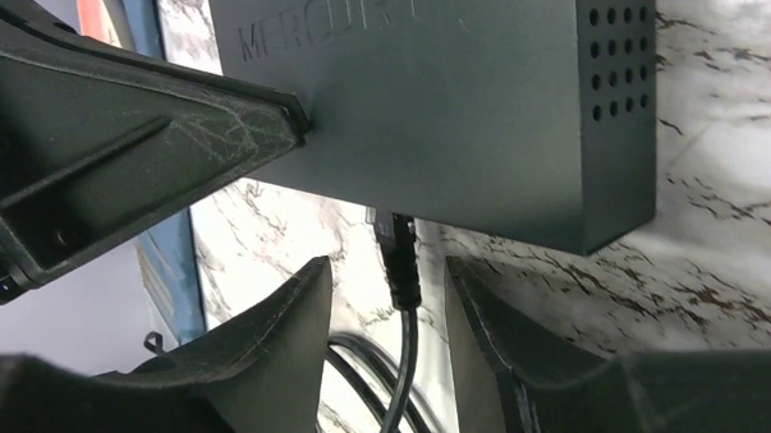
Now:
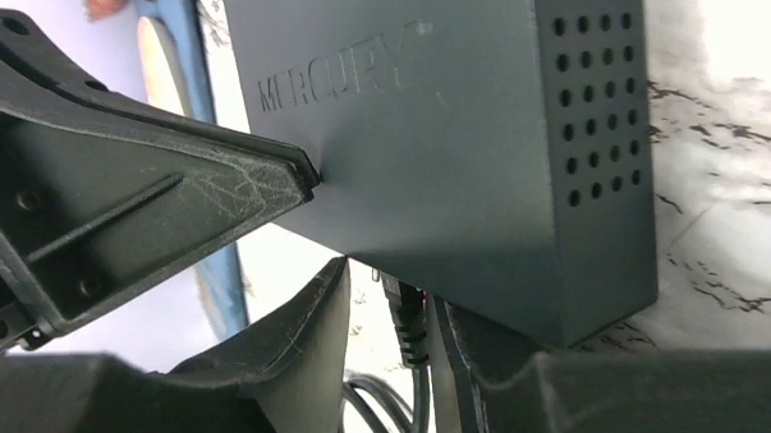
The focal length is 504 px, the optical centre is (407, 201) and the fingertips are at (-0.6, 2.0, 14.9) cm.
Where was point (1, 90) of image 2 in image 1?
out of view
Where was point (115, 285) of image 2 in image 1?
[95, 234]
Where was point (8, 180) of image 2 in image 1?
out of view
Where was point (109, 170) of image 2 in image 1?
[88, 113]
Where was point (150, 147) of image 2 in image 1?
[135, 88]
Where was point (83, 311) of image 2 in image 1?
[63, 259]
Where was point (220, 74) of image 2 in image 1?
[175, 34]
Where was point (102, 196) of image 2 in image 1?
[79, 140]
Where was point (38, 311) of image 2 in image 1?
[12, 260]
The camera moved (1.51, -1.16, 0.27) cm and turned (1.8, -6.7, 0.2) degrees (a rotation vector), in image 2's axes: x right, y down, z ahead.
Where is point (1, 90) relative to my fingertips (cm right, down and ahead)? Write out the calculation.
Match in image 1: out of view, so can't triangulate
Depth by eye ≈ 13.4 cm
Right of the camera ≈ -11.0 cm
Down from the camera ≈ -3.0 cm
From the fingertips = (right, down, depth) − fingertips = (-11.0, -3.0, 13.4) − (-0.6, 2.0, 14.9) = (-10.4, -5.0, -1.5) cm
Between the fingers? no
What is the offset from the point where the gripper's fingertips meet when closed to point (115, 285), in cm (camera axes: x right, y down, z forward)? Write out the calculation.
Match in image 1: (95, 234)
Lens distortion: small
Corrected for the turn = (95, 234) rotated by (-1.8, 6.7, -0.2) degrees = (171, 248)
Disparity in x = 171 − 115 = 56 px
Pixels from centre = 171 − 407 = -236 px
Depth = (focal length × move right − pixels from centre × move ahead) ÷ disparity = (504 × 1.51 − (-236) × 0.27) ÷ 56 = (761.04 − (-63.72)) ÷ 56 = 824.76 ÷ 56 = 14.7 cm
Right of the camera = (x − centre x) × depth ÷ focal length = (115 − 407) × 14.7 ÷ 504 = -8.5 cm
Down from the camera = (y − centre y) × depth ÷ focal length = (285 − 201) × 14.7 ÷ 504 = 2.4 cm
From the fingertips = (right, down, depth) − fingertips = (-8.5, 2.4, 14.7) − (-0.6, 2.0, 14.9) = (-7.9, 0.4, -0.2) cm
Between the fingers? no
